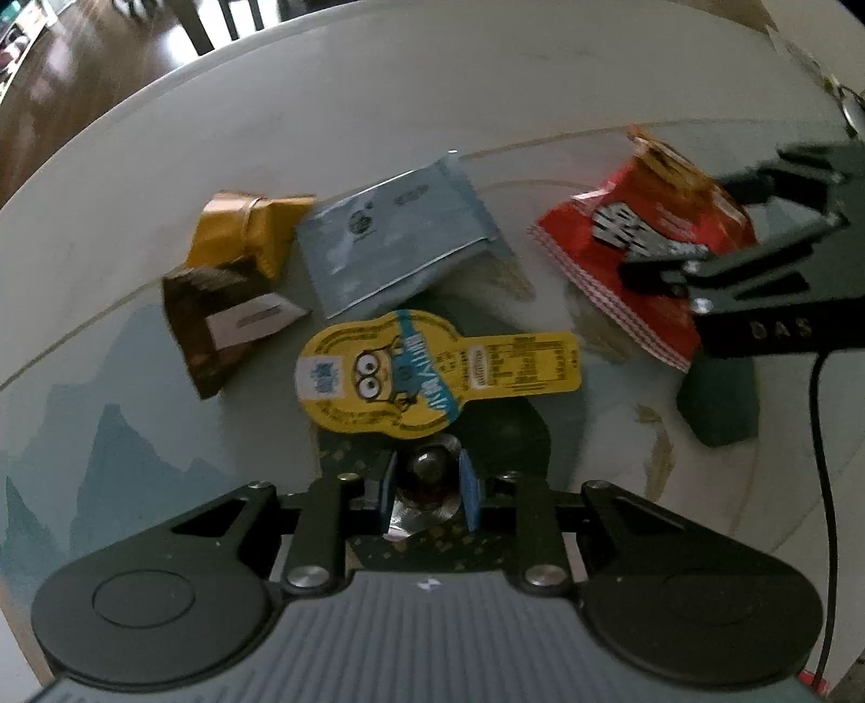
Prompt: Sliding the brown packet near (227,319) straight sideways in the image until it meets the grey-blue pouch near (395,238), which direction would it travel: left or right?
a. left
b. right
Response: b

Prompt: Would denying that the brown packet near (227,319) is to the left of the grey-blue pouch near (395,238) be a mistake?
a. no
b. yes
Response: b

